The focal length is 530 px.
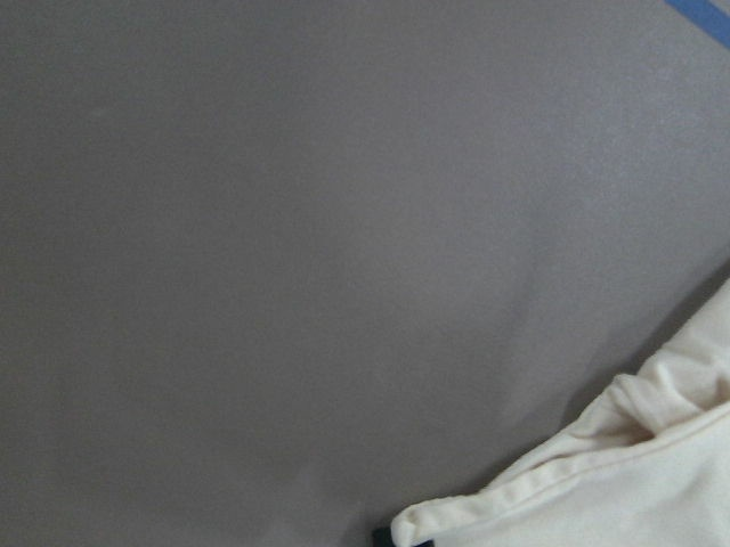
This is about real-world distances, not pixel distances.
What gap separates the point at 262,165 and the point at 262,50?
0.114ft

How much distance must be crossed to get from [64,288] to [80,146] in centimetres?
4.0

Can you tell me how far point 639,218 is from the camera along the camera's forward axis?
17.2cm

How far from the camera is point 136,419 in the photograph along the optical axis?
0.149 metres

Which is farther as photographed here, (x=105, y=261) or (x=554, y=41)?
(x=554, y=41)

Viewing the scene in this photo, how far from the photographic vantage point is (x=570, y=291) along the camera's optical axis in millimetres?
168

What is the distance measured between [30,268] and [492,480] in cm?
14.7

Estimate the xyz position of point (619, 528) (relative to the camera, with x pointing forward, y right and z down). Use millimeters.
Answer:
(164, 79, 78)

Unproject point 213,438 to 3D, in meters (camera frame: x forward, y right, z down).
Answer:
(0.151, -0.043, 0.046)

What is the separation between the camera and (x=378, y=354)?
0.159 metres

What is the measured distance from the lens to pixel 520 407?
16.5cm

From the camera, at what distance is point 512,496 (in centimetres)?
15.7

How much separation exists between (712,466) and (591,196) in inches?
3.64

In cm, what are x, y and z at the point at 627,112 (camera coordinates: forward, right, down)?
(17.3, 8.6, -5.4)

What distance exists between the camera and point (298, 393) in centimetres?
15.5

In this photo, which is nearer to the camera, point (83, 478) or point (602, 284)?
point (83, 478)

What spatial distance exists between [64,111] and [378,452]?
133 millimetres

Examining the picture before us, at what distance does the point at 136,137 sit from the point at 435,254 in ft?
0.307

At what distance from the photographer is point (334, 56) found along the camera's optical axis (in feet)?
0.528

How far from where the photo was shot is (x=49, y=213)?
0.147m
